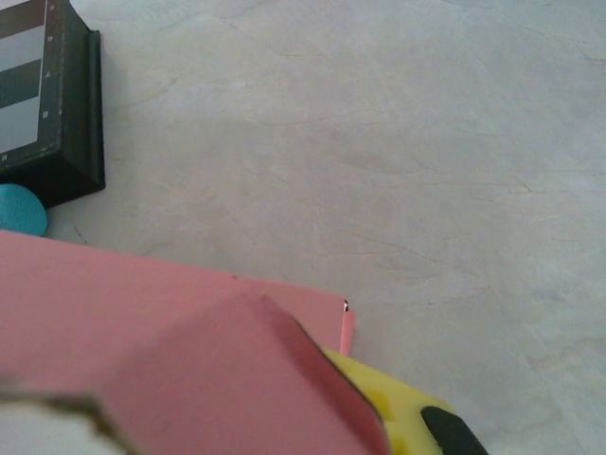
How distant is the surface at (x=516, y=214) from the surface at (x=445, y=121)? Close to 7.3 centimeters.
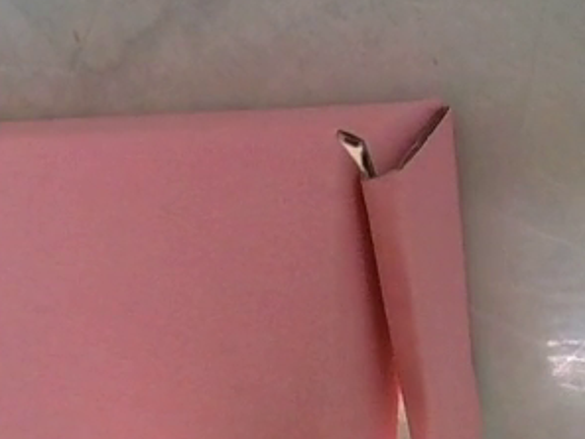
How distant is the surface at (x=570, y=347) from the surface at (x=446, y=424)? Close to 2.5 centimeters.
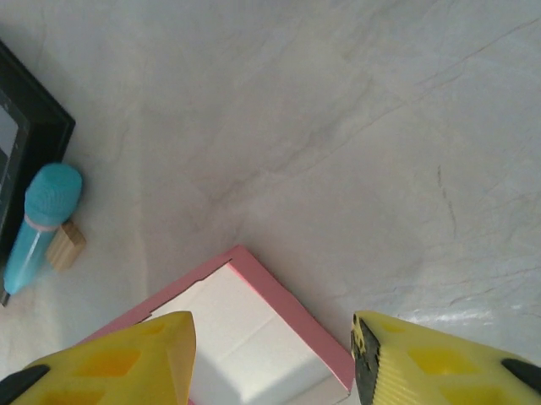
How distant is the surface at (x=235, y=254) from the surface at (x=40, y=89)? Close to 26.7 centimeters.
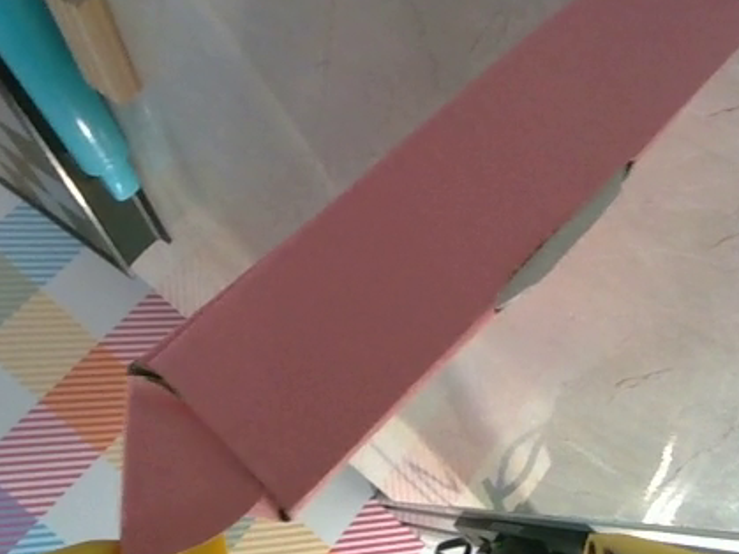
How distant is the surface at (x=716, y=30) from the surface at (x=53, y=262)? Close to 75.7 centimeters.
